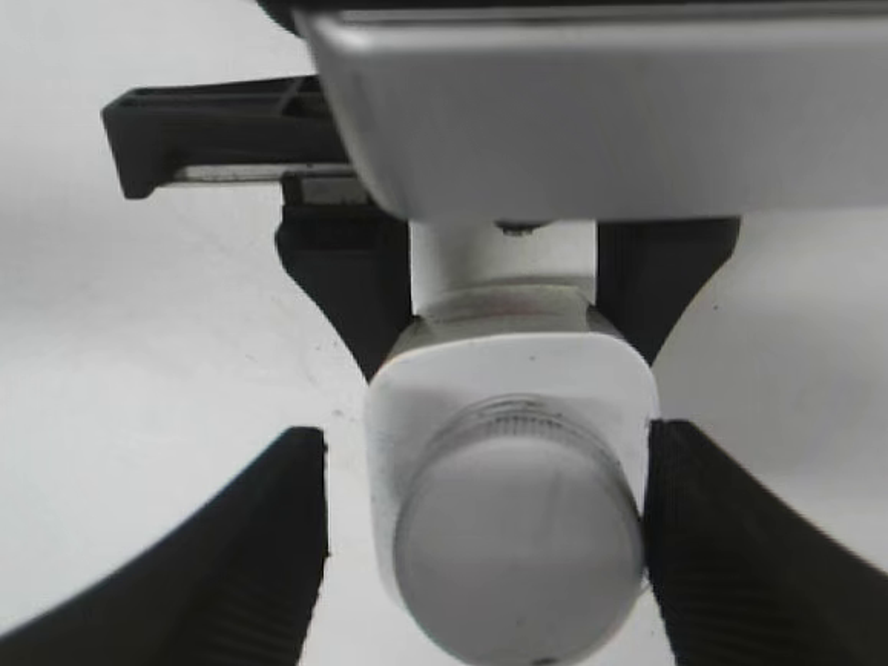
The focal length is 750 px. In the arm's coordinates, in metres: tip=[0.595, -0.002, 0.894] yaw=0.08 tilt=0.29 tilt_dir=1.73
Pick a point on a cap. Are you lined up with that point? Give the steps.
Cap: pixel (519, 553)
Spot straight below the gripper: (486, 480)
Error right in the image ≈ 0.004 m
Error up in the image ≈ -0.008 m
Image right, in the arm's axes = (cos(yaw), sin(yaw)) = (cos(0.08), sin(0.08)) = (0.997, 0.080)
Image up, in the arm's axes = (-sin(yaw), cos(yaw)) = (-0.080, 0.997)
Move = error right · image right + error up · image up = 0.004 · (0.997, 0.080) + (-0.008) · (-0.080, 0.997) = (0.005, -0.008) m
Goal = tip + move = (0.595, -0.002) + (0.005, -0.008) = (0.600, -0.010) m
Distance to move = √(0.005² + (-0.008)²) = 0.009 m
Lined up (within 0.02 m)? 0.009 < 0.02, so yes
